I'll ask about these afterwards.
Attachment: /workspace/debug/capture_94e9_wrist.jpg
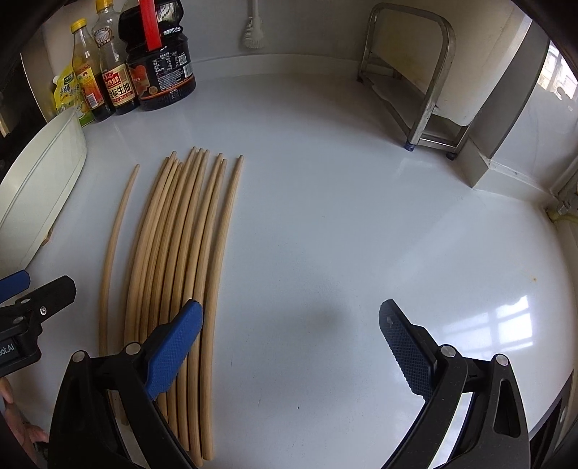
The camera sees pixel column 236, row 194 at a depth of 6.7 inches.
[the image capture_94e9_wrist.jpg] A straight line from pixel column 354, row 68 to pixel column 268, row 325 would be 16.4 inches long.
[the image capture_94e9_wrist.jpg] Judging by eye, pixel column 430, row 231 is 6.4 inches from the camera.
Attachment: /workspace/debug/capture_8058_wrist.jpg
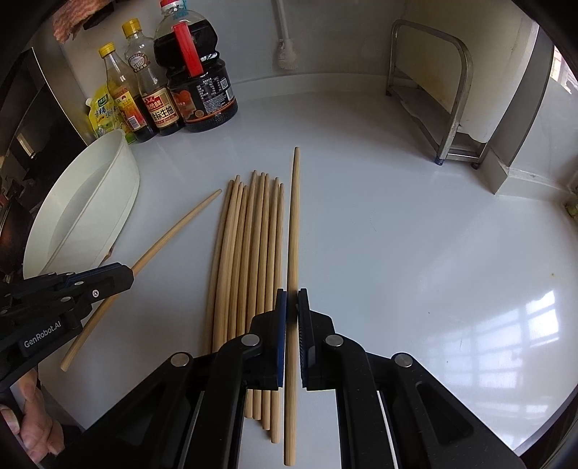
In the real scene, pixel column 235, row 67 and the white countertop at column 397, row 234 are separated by 15.5 inches, point to point.
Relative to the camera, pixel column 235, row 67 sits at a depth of 11.9 inches.
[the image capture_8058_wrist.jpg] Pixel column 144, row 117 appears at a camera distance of 12.3 inches.
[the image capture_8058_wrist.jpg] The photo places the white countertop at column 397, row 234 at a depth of 7.4 inches.
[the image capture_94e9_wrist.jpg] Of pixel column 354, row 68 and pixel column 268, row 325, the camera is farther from pixel column 354, row 68.
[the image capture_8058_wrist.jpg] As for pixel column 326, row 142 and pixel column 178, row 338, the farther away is pixel column 326, row 142.
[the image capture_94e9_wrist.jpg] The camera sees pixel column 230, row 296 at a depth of 5.2 inches.
